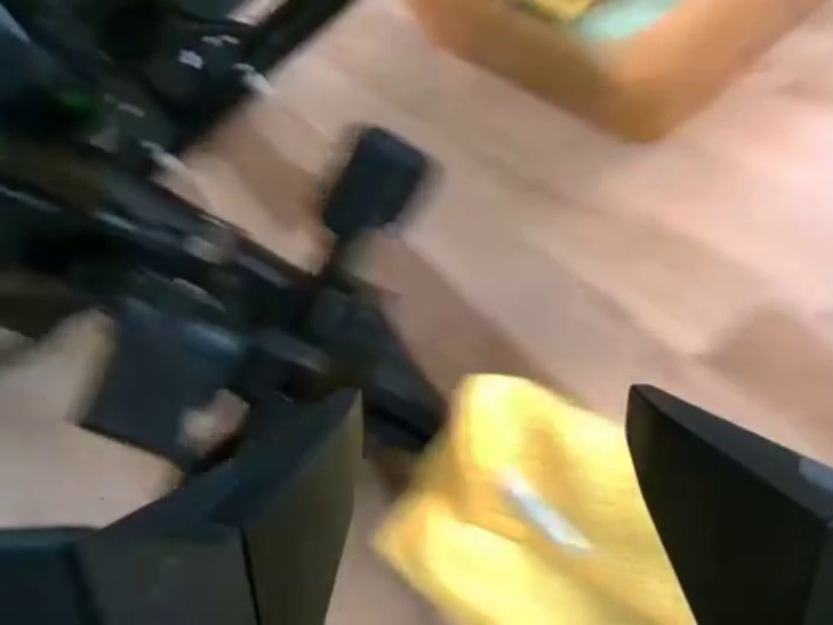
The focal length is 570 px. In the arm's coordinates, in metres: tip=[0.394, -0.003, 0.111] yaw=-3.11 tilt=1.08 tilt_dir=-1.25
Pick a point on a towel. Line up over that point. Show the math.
Towel: pixel (533, 506)
Going straight down, the gripper lands at: (619, 526)
Offset right in the picture ≈ -0.024 m
Offset up in the picture ≈ 0.008 m
Picture right, in the arm's axes = (cos(yaw), sin(yaw)) = (cos(-3.11), sin(-3.11)) = (-1.000, -0.032)
Picture up, in the arm's axes = (-sin(yaw), cos(yaw)) = (0.032, -1.000)
Move = offset right × picture right + offset up × picture up = -0.024 × (-1.000, -0.032) + 0.008 × (0.032, -1.000) = (0.024, -0.007) m
New position = tip + move = (0.394, -0.003) + (0.024, -0.007) = (0.418, -0.010) m
Distance to move = √(0.024² + (-0.007)²) = 0.025 m
Already lined up (within 0.02 m)? 0.025 ≥ 0.02, so no
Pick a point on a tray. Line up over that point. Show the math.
Tray: pixel (637, 54)
Going straight down, the gripper lands at: (619, 526)
Offset right in the picture ≈ 0.049 m
Offset up in the picture ≈ 0.193 m
Picture right, in the arm's axes = (cos(yaw), sin(yaw)) = (cos(-3.11), sin(-3.11)) = (-1.000, -0.032)
Picture up, in the arm's axes = (-sin(yaw), cos(yaw)) = (0.032, -1.000)
Move = offset right × picture right + offset up × picture up = 0.049 × (-1.000, -0.032) + 0.193 × (0.032, -1.000) = (-0.043, -0.195) m
New position = tip + move = (0.394, -0.003) + (-0.043, -0.195) = (0.351, -0.198) m
Distance to move = √((-0.043)² + (-0.195)²) = 0.200 m
Already lined up (within 0.02 m)? 0.200 ≥ 0.02, so no
